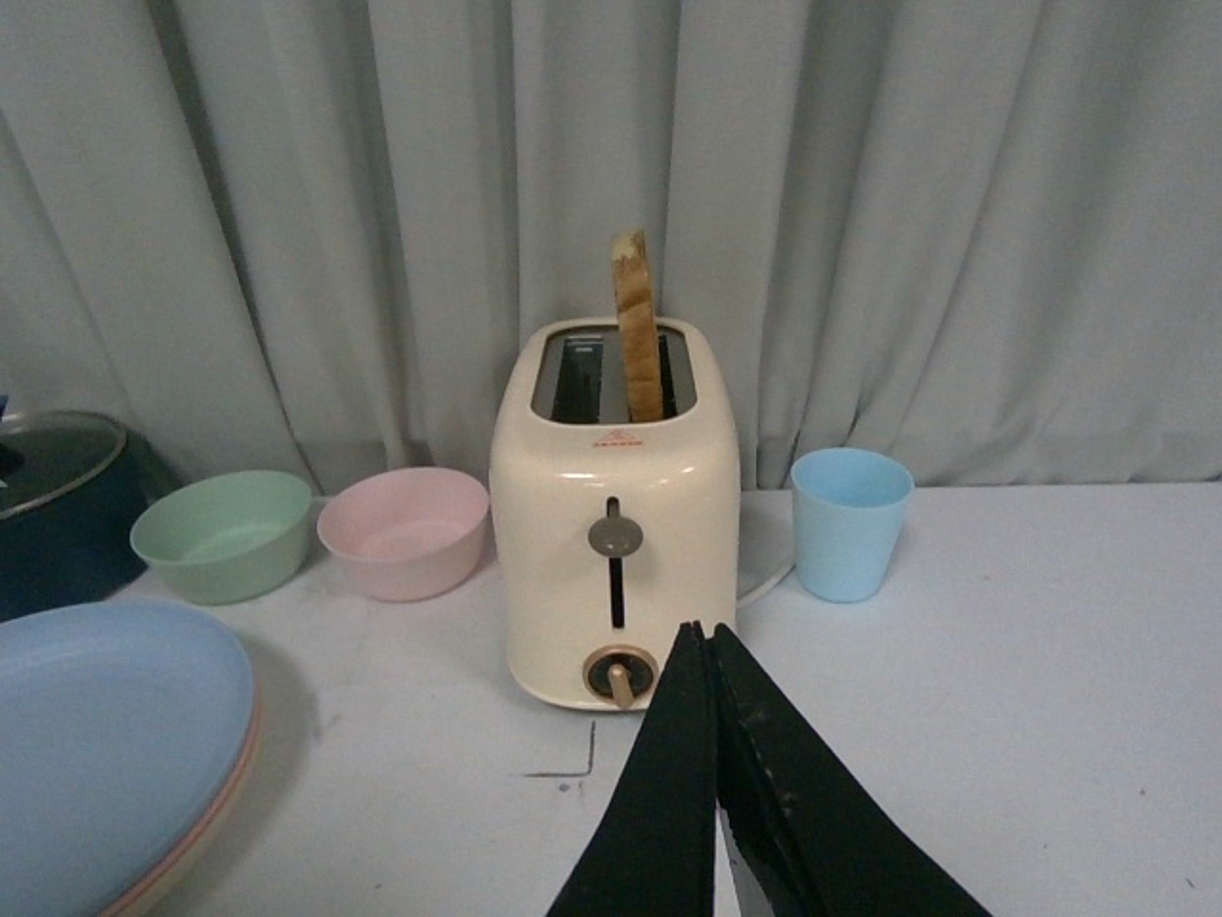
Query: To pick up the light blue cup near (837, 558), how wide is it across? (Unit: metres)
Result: roughly 0.065 m
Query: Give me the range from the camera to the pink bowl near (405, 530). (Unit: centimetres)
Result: Close to 58.8 cm.
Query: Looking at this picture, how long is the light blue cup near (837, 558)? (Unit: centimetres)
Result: Probably 10.3 cm.
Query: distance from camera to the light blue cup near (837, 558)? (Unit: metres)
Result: 0.486 m, roughly.
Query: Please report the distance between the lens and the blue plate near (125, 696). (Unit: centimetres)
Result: Looks like 44.1 cm.
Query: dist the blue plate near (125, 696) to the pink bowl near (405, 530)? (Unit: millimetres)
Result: Straight line: 211 mm.
